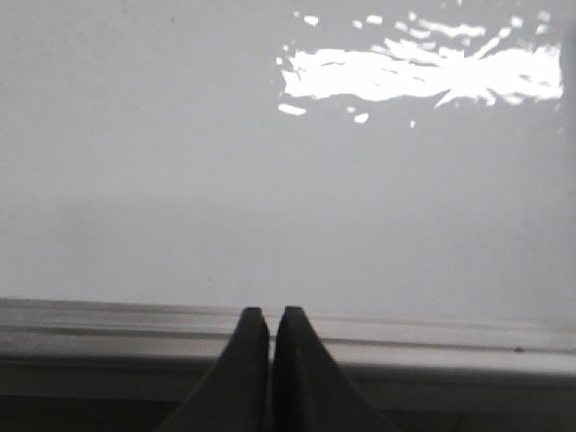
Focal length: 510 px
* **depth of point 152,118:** 20 cm
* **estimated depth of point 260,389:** 8 cm
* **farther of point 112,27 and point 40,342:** point 112,27
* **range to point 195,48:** 20 cm
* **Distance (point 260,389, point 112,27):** 17 cm
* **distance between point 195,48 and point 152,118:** 3 cm
